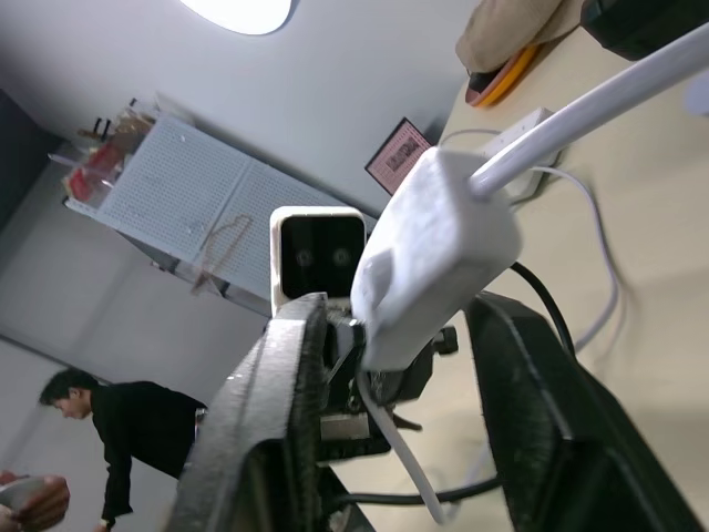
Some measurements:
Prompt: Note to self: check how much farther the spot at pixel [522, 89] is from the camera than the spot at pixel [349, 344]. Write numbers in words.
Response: five hundred two millimetres

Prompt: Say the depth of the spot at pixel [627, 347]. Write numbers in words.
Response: two hundred forty-five millimetres

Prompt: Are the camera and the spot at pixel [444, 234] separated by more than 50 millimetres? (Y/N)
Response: Y

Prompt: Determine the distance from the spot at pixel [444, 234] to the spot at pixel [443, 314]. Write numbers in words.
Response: nineteen millimetres

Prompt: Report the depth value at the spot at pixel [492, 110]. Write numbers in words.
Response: six hundred eighty-eight millimetres

